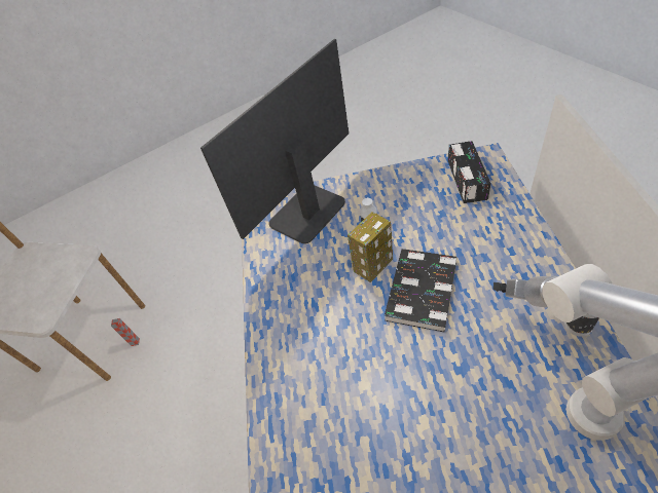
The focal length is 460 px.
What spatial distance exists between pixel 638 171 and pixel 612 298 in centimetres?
211.7

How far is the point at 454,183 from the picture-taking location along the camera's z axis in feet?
4.867

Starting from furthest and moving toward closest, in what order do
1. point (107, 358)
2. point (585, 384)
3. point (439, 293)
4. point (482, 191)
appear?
point (107, 358) > point (482, 191) > point (439, 293) > point (585, 384)

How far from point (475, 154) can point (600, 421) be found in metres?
0.829

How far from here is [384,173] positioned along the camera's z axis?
1561 millimetres

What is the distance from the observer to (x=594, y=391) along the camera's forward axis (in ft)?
2.847

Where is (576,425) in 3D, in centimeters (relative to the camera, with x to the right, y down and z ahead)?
(51.6, 37.4, 96.5)

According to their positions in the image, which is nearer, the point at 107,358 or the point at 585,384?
the point at 585,384

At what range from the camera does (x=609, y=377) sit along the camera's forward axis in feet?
2.772

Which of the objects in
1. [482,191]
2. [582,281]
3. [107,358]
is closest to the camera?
[582,281]

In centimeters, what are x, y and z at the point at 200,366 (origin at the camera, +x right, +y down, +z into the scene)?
(-57.4, 53.7, 207.5)

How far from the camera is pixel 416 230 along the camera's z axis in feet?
4.536

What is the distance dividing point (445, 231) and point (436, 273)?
0.176 metres

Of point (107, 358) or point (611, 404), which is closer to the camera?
point (611, 404)

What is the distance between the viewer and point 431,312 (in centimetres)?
117.4

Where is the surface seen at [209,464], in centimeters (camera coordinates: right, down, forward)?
(-46.6, 84.9, 179.9)

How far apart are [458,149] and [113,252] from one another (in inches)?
79.13

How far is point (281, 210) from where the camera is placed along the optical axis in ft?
4.939

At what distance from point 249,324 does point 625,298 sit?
2.876 feet

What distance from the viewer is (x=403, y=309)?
1.191 m

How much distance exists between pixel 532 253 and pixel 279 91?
80.3cm

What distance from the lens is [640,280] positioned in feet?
4.087

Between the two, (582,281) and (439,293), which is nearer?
(582,281)
